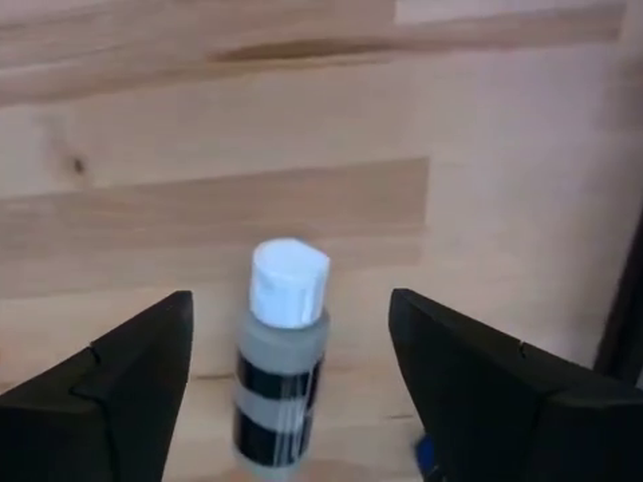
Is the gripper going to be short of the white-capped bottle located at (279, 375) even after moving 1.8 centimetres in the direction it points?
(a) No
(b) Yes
(b)
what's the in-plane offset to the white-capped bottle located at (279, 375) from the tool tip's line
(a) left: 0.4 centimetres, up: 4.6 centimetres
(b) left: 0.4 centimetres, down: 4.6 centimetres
(b)
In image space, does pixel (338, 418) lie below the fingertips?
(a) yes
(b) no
(a)
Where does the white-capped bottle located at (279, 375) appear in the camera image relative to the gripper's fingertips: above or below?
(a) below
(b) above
(a)
